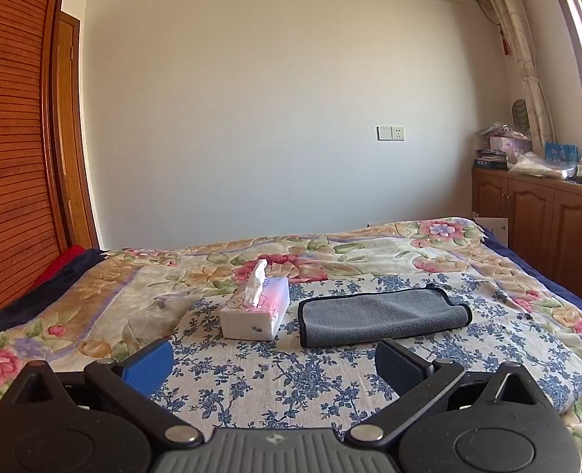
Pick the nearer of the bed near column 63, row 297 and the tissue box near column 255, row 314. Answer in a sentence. In the comparison between the bed near column 63, row 297 and the tissue box near column 255, row 314, the closer to the camera is the tissue box.
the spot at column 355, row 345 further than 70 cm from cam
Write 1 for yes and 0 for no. 0
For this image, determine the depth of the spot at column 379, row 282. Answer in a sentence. The distance between the lens and the spot at column 379, row 282 is 66.8 cm.
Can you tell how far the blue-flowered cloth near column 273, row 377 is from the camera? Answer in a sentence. From the look of it, the blue-flowered cloth near column 273, row 377 is 38.4 cm from the camera.
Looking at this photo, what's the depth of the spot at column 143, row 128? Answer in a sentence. The distance from the camera to the spot at column 143, row 128 is 165.0 cm.
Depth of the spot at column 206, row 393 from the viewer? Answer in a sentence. Along the camera's viewing axis, the spot at column 206, row 393 is 35.7 cm out.
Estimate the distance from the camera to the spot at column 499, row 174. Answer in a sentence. The spot at column 499, row 174 appears at a camera distance of 147.2 cm.
